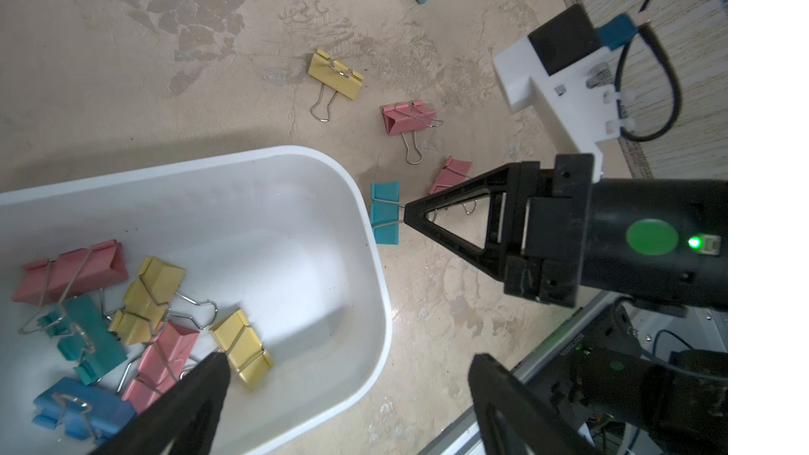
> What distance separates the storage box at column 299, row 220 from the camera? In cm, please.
~22.1 centimetres
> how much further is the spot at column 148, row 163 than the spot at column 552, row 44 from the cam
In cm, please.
~4.3 centimetres
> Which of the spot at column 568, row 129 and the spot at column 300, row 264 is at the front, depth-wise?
the spot at column 568, row 129
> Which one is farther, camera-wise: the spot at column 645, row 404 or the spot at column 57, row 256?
the spot at column 645, row 404
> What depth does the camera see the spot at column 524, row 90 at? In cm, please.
~16.0 centimetres
